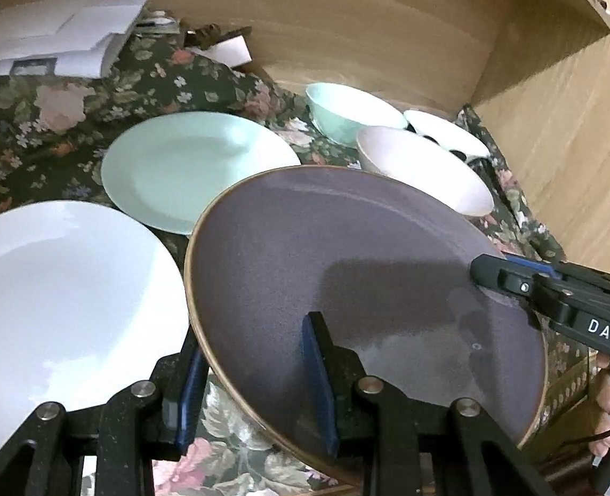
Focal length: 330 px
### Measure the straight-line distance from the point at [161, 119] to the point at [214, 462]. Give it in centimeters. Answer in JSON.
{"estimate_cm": 31.7}

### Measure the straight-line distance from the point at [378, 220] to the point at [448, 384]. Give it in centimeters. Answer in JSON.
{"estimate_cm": 10.4}

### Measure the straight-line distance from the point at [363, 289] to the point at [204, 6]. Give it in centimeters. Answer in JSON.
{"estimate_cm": 39.0}

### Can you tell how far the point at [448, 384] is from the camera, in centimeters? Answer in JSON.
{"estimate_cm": 13.3}

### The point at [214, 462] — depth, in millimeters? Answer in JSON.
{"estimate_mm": 140}

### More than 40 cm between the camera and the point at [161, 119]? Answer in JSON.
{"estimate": false}

